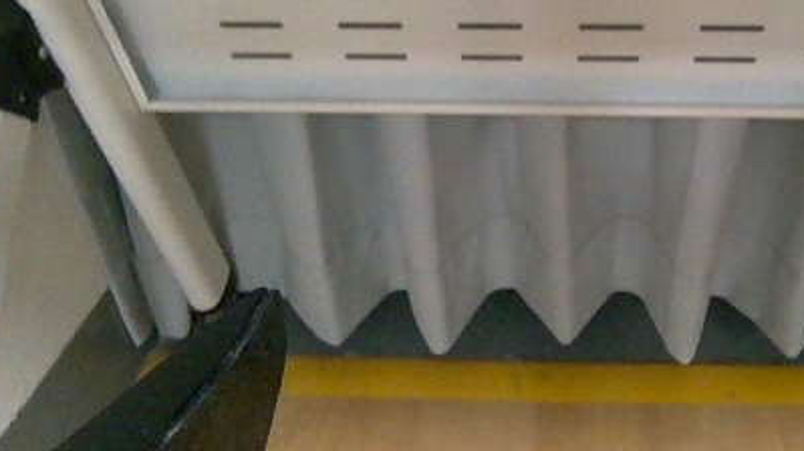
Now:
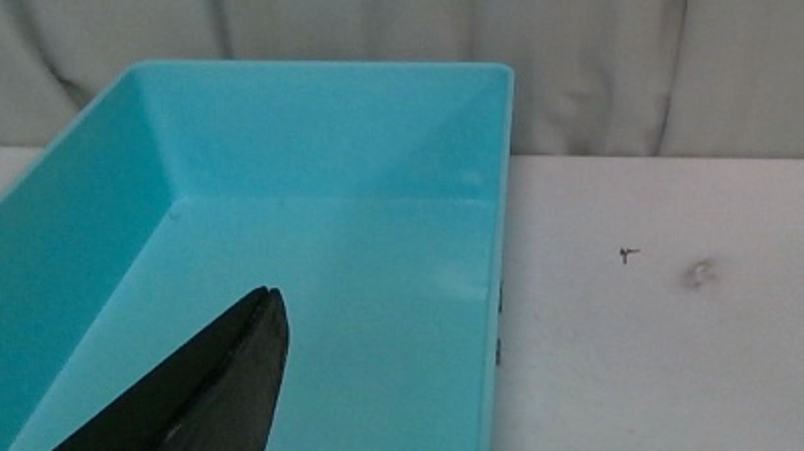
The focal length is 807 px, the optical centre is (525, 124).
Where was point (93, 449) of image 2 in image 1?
on the gripper
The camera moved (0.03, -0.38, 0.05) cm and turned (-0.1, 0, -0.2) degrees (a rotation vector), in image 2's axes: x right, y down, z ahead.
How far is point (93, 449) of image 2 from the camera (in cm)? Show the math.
Match in image 1: it moves with the camera, so can't triangulate
Estimated depth ≈ 7.0 cm
